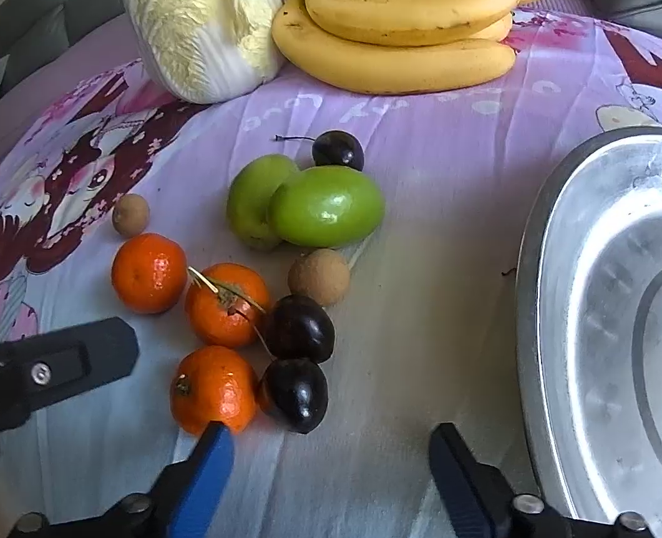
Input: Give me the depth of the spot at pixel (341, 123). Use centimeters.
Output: Estimated at 22.9 cm.
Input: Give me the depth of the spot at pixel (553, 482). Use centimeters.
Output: 8.0 cm or so.
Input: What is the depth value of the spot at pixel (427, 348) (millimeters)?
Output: Maybe 141 mm.
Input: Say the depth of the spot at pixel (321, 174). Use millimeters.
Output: About 160 mm.
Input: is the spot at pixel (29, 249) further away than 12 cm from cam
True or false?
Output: True
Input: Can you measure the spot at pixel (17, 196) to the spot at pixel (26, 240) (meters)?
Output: Around 0.086 m.
